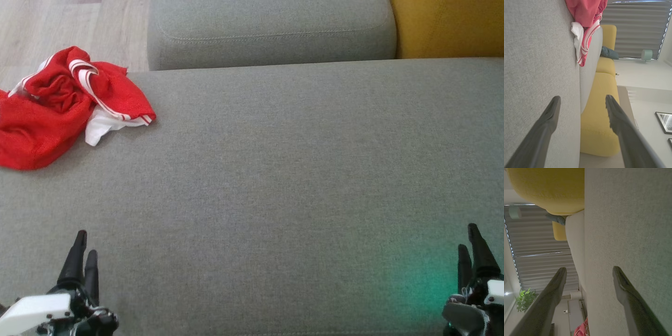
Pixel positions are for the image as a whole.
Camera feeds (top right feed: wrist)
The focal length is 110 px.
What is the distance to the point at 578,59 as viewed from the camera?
13.55 inches

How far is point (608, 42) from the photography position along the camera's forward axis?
2.771 meters

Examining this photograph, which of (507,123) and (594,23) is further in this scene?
(594,23)

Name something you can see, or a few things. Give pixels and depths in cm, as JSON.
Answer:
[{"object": "garment", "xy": [585, 16], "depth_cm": 26.5}]

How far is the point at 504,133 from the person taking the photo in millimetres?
116

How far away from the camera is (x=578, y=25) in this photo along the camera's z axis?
291mm

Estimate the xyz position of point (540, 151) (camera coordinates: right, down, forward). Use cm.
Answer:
(-2.5, 3.6, 5.7)

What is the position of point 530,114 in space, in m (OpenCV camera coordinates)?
(-0.079, 0.042, 0.153)

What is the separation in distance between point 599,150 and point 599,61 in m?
1.658

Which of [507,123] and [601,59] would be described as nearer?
[507,123]

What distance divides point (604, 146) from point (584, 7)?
89.6 centimetres

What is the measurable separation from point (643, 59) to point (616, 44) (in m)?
0.970

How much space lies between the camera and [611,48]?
2806mm

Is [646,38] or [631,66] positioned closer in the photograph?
[631,66]

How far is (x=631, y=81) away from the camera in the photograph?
2.266 meters

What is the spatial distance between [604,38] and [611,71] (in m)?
1.251

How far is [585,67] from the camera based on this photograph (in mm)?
698

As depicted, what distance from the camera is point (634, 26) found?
342.6 centimetres
